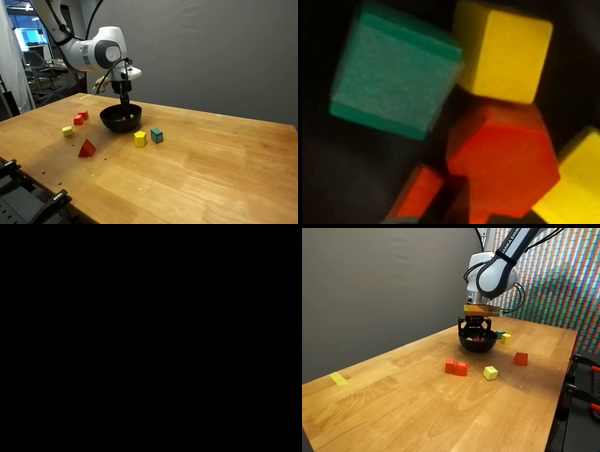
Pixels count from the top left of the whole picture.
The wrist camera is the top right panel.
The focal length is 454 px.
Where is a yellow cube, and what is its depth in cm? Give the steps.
Location: (513, 55)
Endpoints: (488, 97), (506, 10)
Apparent size = √((506 − 488)² + (97 − 10)²) = 89 px
Actual size ≈ 2.7 cm
Depth = focal length × actual size ÷ apparent size = 454 × 2.7 ÷ 89 = 13.8 cm
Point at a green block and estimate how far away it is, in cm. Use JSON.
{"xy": [393, 79], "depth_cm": 13.4}
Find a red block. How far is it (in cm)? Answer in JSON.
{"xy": [508, 163], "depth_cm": 15.0}
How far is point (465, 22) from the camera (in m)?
0.15
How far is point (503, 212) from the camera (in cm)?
16.0
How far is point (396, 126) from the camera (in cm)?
14.2
